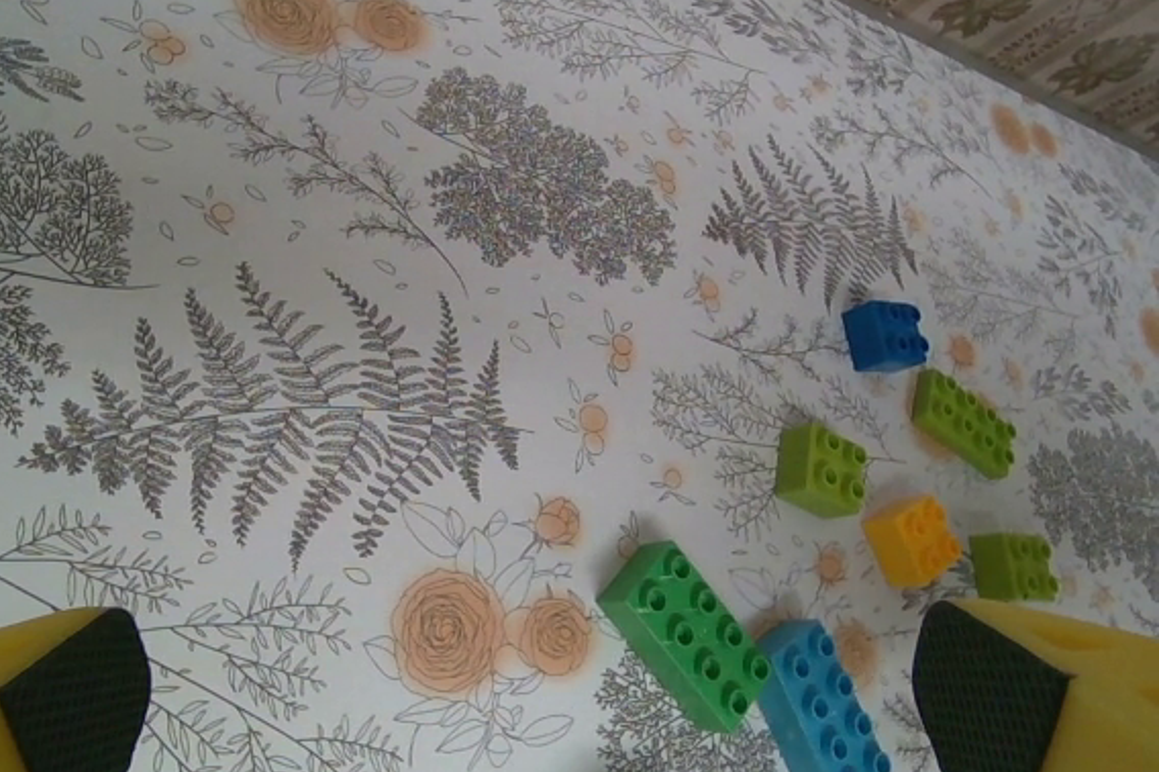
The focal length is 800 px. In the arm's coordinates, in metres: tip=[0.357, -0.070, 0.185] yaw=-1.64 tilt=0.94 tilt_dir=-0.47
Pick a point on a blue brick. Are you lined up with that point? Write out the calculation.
Blue brick: pixel (821, 726)
Where the gripper would land if lowered vertically: (256, 662)
Error right in the picture ≈ 0.207 m
Error up in the picture ≈ -0.023 m
Picture right, in the arm's axes = (cos(yaw), sin(yaw)) = (cos(-1.64), sin(-1.64)) = (-0.069, -0.998)
Picture up, in the arm's axes = (-sin(yaw), cos(yaw)) = (0.998, -0.069)
Move = error right × picture right + error up × picture up = 0.207 × (-0.069, -0.998) + (-0.023) × (0.998, -0.069) = (-0.037, -0.205) m
Target = tip + move = (0.357, -0.070) + (-0.037, -0.205) = (0.320, -0.275) m
Distance to move = √((-0.037)² + (-0.205)²) = 0.208 m
Lined up (within 0.02 m)? 0.208 ≥ 0.02, so no
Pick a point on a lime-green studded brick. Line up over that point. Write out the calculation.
Lime-green studded brick: pixel (821, 466)
Where the gripper would land if lowered vertically: (256, 662)
Error right in the picture ≈ 0.220 m
Error up in the picture ≈ 0.077 m
Picture right, in the arm's axes = (cos(yaw), sin(yaw)) = (cos(-1.64), sin(-1.64)) = (-0.069, -0.998)
Picture up, in the arm's axes = (-sin(yaw), cos(yaw)) = (0.998, -0.069)
Move = error right × picture right + error up × picture up = 0.220 × (-0.069, -0.998) + 0.077 × (0.998, -0.069) = (0.062, -0.225) m
Target = tip + move = (0.357, -0.070) + (0.062, -0.225) = (0.419, -0.295) m
Distance to move = √(0.062² + (-0.225)²) = 0.233 m
Already lined up (within 0.02 m)? 0.233 ≥ 0.02, so no
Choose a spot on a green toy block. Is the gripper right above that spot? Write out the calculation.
Green toy block: pixel (694, 646)
Where the gripper would land if lowered vertically: (256, 662)
Error right in the picture ≈ 0.148 m
Error up in the picture ≈ 0.005 m
Picture right, in the arm's axes = (cos(yaw), sin(yaw)) = (cos(-1.64), sin(-1.64)) = (-0.069, -0.998)
Picture up, in the arm's axes = (-sin(yaw), cos(yaw)) = (0.998, -0.069)
Move = error right × picture right + error up × picture up = 0.148 × (-0.069, -0.998) + 0.005 × (0.998, -0.069) = (-0.005, -0.148) m
Target = tip + move = (0.357, -0.070) + (-0.005, -0.148) = (0.352, -0.218) m
Distance to move = √((-0.005)² + (-0.148)²) = 0.148 m
Lined up (within 0.02 m)? 0.148 ≥ 0.02, so no
